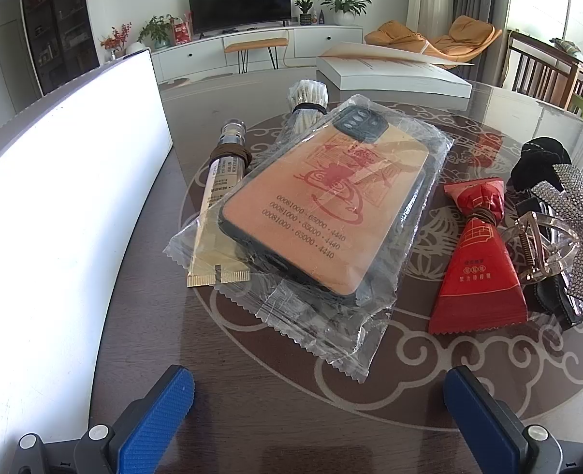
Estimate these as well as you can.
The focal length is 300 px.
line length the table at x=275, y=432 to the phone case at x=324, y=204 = 102 millimeters
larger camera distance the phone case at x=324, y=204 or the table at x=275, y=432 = the phone case
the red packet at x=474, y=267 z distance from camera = 110 millimeters
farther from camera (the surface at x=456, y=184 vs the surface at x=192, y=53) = the surface at x=192, y=53
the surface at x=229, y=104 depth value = 319 millimeters
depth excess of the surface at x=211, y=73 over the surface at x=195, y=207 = 2150 millimeters
